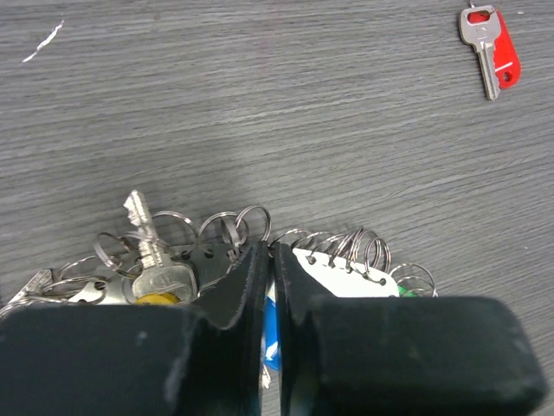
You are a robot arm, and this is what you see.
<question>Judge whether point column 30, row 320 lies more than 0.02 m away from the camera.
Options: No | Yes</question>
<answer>Yes</answer>
